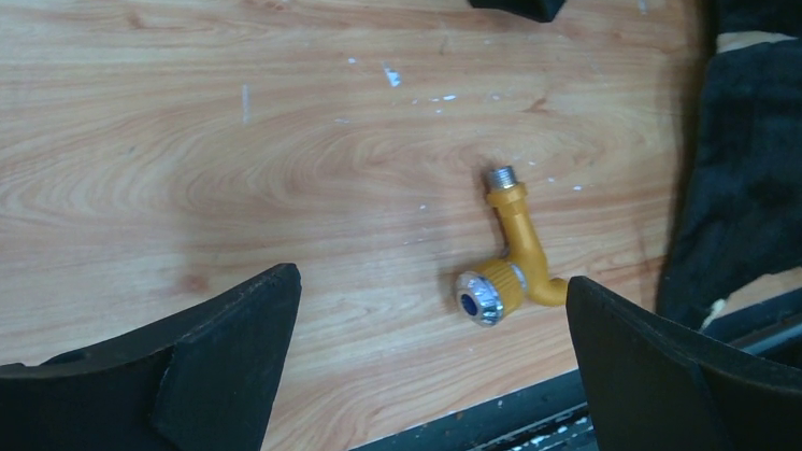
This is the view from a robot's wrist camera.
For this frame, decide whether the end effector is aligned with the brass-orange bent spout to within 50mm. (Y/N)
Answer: N
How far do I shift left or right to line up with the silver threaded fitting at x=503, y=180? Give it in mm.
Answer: 44mm right
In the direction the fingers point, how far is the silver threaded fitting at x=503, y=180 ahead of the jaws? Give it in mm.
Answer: 140mm
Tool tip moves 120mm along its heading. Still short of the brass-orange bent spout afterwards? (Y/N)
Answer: N
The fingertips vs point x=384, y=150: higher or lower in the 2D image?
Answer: lower
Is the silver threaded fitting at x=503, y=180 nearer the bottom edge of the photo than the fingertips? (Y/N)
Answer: N
